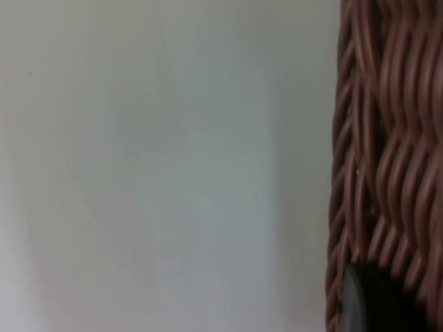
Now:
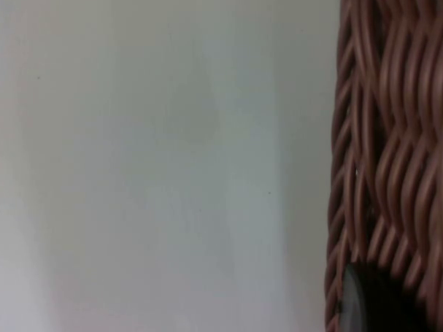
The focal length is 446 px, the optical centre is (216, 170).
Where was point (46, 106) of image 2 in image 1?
[31, 104]
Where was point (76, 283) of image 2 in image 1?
[58, 283]
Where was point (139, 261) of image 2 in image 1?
[122, 261]
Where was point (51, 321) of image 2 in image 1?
[31, 321]
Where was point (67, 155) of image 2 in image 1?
[51, 154]
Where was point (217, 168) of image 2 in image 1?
[200, 170]
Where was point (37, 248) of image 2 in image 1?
[19, 247]
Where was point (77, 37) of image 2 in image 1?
[64, 37]
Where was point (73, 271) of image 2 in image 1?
[54, 270]
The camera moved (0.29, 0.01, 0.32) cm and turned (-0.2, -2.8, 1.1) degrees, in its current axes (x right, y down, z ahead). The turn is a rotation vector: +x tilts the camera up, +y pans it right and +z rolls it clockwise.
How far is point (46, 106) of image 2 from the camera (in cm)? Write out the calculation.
In image 1: (31, 104)
Lens distortion: small
Corrected for the turn = (31, 104) rotated by (0.2, 2.8, -1.1) degrees = (55, 107)
Disparity in x = 55 - 46 = 9 px, too small to triangulate
Depth ≈ 19.9 cm
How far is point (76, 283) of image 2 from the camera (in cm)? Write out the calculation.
In image 1: (58, 283)
Lens distortion: small
Corrected for the turn = (58, 283) rotated by (0.2, 2.8, -1.1) degrees = (84, 282)
Disparity in x = 84 - 76 = 8 px, too small to triangulate
Depth ≈ 21.7 cm
